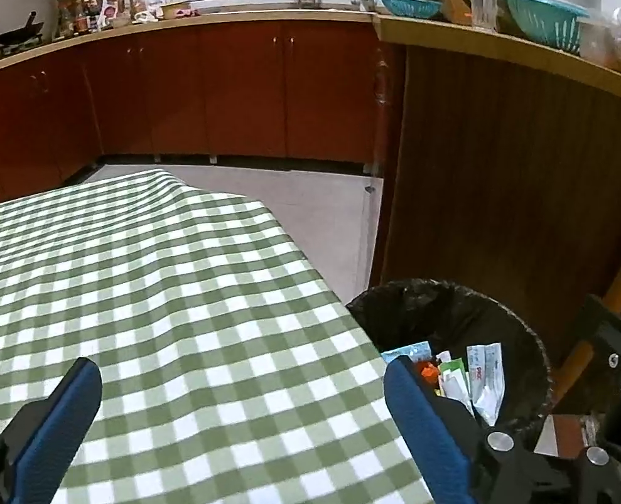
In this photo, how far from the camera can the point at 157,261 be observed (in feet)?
1.03

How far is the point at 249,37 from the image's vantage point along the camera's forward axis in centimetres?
148.3

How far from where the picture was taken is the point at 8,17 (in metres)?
1.35

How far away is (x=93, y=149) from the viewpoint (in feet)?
5.92

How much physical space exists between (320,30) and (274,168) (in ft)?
2.39

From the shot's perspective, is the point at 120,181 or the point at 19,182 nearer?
the point at 120,181

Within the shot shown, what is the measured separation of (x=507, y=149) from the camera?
0.57 meters

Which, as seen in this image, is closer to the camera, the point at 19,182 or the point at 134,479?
the point at 134,479

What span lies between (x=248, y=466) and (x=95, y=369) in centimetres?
11.6

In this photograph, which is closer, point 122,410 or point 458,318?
point 122,410

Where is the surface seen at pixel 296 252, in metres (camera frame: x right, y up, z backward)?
(-0.012, 0.000, -0.335)

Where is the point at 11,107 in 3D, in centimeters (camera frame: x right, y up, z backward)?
(-120.0, 62.3, -116.3)

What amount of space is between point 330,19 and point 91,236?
1.45 meters

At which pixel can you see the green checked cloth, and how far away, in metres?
(93, 331), 0.250 metres

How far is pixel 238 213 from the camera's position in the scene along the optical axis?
1.271 ft

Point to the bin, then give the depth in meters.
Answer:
(530, 356), 0.341 meters

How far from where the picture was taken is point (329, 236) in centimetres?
144.1

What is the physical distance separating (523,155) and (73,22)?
7.645ft

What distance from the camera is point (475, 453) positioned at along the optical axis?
2.89 inches
